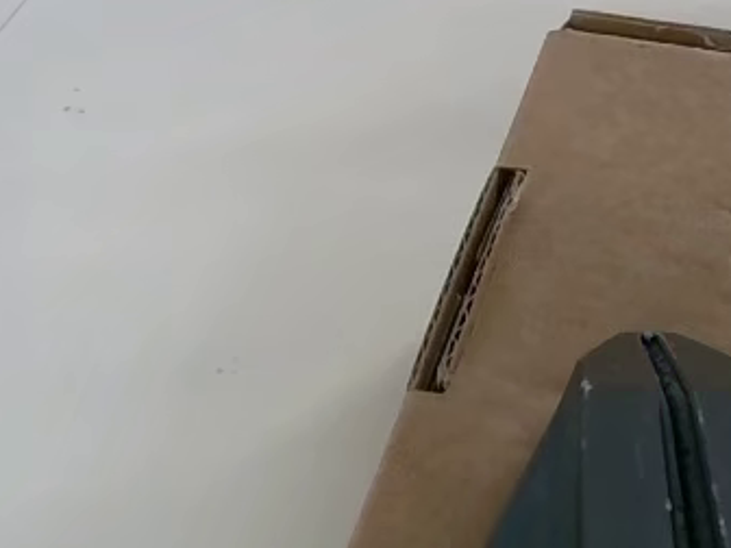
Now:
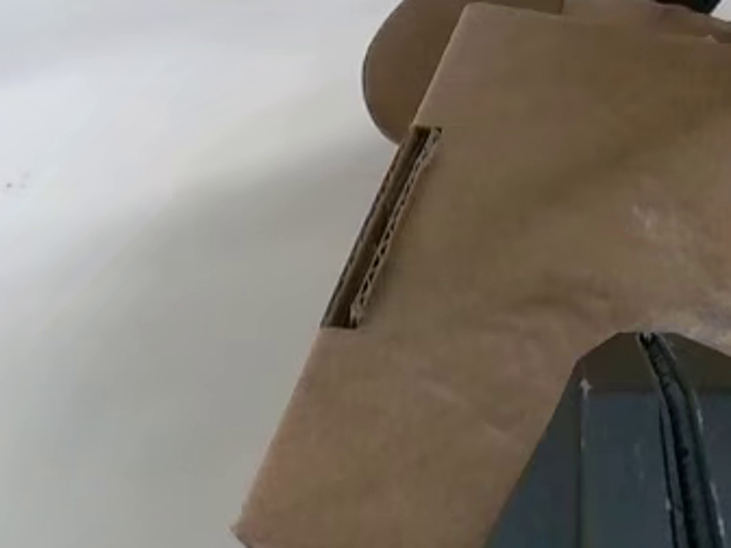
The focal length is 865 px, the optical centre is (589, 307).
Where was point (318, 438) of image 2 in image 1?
moved
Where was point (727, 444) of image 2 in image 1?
on the gripper
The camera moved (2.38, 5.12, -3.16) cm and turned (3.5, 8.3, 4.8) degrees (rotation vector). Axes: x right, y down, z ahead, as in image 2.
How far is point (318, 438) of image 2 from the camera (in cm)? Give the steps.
In image 1: it moved, so can't triangulate
Depth ≈ 9.8 cm
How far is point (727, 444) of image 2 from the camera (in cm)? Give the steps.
In image 1: it moves with the camera, so can't triangulate
Depth ≈ 7.0 cm
